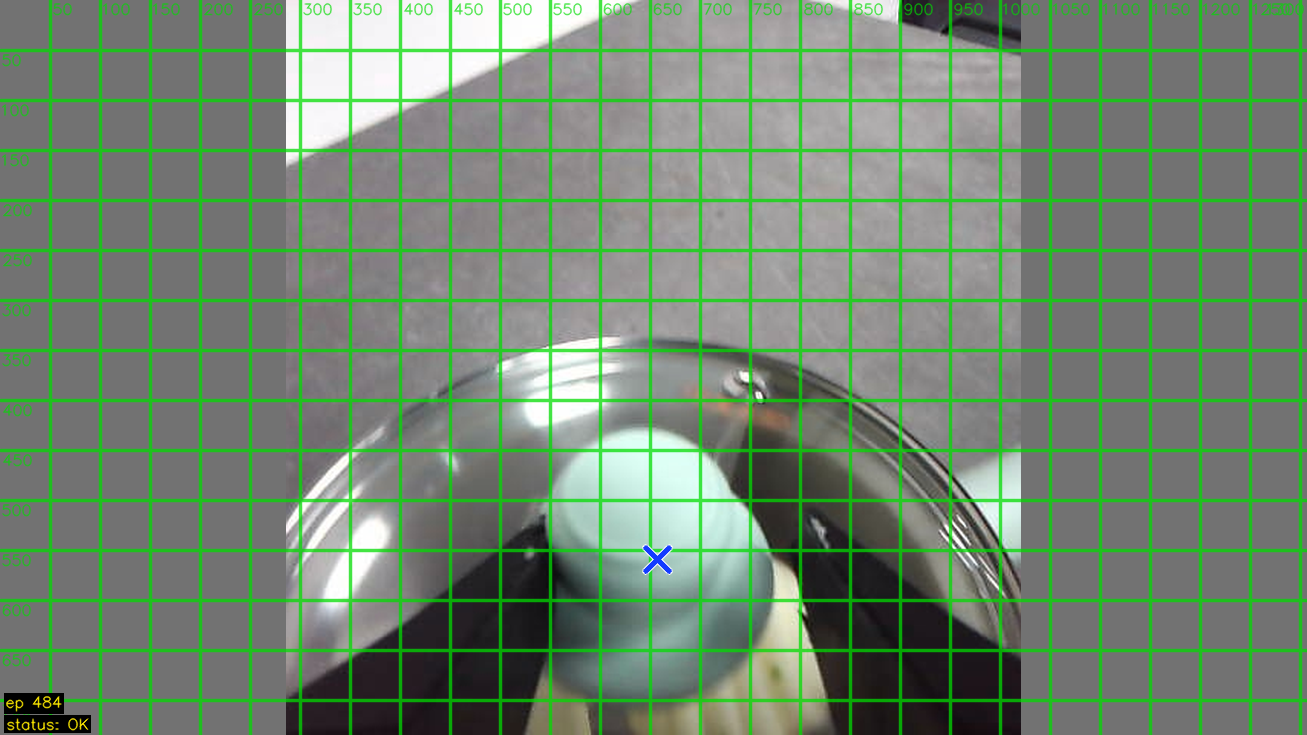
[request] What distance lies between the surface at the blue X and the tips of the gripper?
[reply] Approximately 0.6 in.
